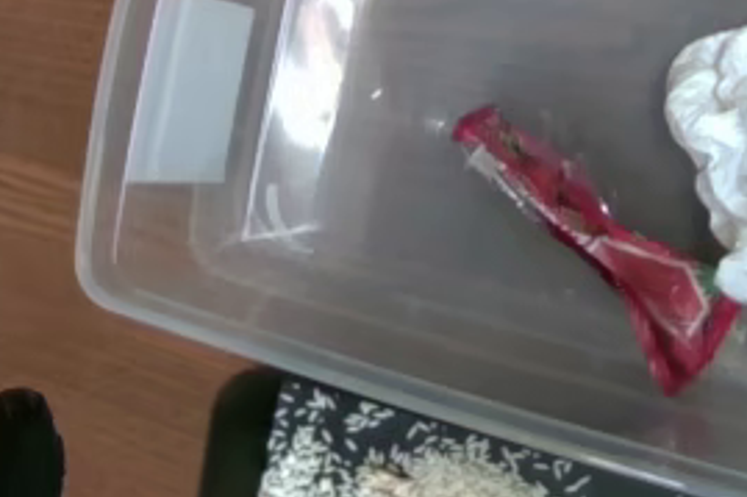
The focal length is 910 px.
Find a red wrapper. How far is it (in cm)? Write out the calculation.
Position in the image: (678, 312)
Opposite edges: (507, 119), (713, 360)
Apparent span = sqrt((713 - 507)^2 + (360 - 119)^2) = 317 px
True span: about 12.5 cm
Depth = focal length * true span / apparent span = 910 * 12.5 / 317 = 35.9 cm
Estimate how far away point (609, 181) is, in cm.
38.8
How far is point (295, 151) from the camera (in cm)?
43.0
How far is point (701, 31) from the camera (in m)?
0.380
